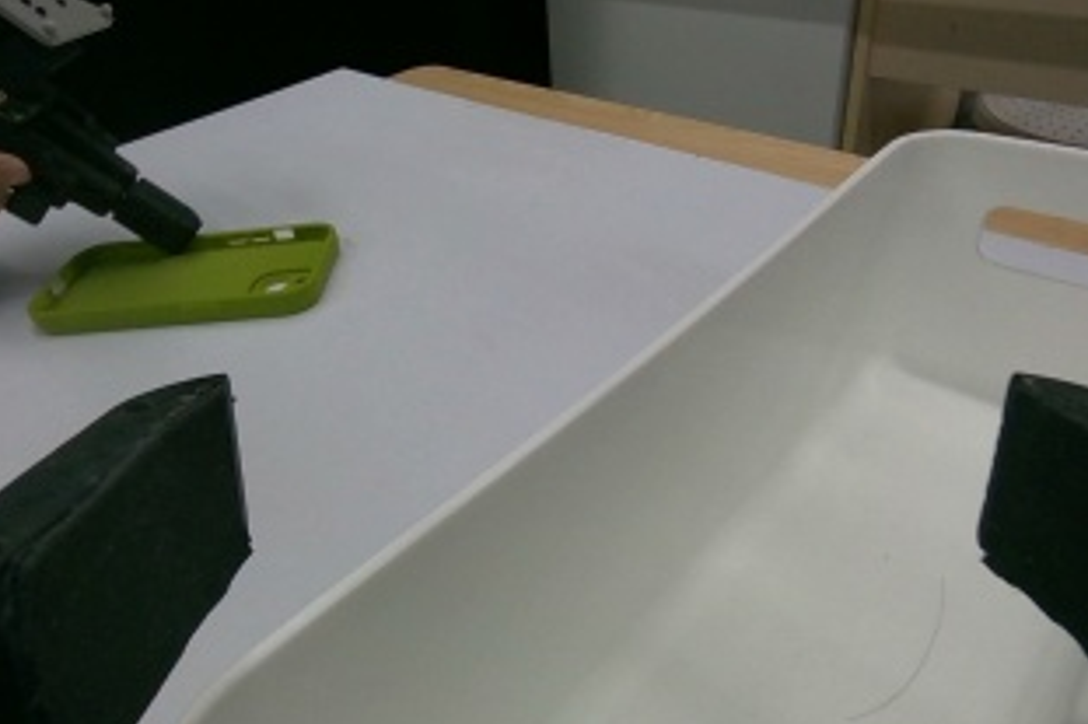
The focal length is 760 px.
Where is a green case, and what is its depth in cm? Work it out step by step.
Location: (250, 271)
Endpoints: (35, 296), (330, 265)
Size in the image = sqrt((330 - 35)**2 + (296 - 265)**2) = 297 px
Physical size ~ 15.9 cm
Depth = focal length * physical size / size in the image = 760 * 15.9 / 297 = 40.7 cm
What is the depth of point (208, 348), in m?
0.360
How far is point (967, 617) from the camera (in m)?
0.209
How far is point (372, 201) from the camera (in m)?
0.475
